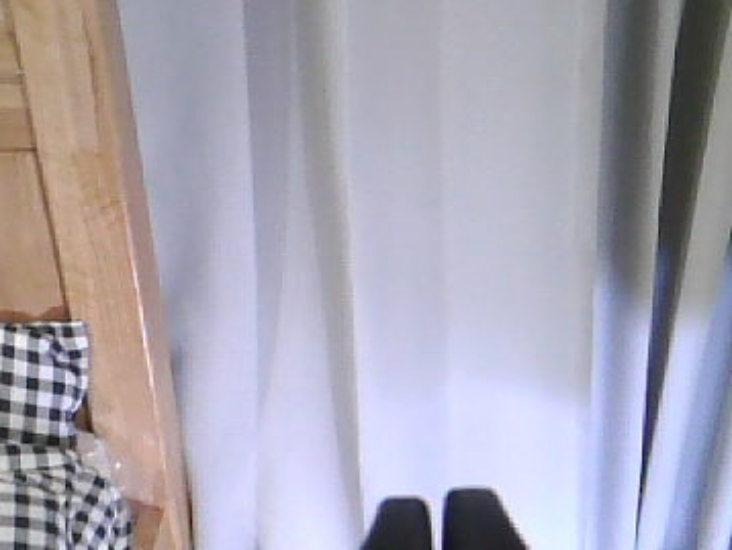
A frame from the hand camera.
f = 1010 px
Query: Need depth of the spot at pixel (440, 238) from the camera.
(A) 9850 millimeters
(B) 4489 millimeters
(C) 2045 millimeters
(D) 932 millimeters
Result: D
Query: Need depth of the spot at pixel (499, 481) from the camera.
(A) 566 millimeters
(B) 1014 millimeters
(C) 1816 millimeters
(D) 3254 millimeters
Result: B
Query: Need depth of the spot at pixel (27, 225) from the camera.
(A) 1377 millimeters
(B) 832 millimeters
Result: B
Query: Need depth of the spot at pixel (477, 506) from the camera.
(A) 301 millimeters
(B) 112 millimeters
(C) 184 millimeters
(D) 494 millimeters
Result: B
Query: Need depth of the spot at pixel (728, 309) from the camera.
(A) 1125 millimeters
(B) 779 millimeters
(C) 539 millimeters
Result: A
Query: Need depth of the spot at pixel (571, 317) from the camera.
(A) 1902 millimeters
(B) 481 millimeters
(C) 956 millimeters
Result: C
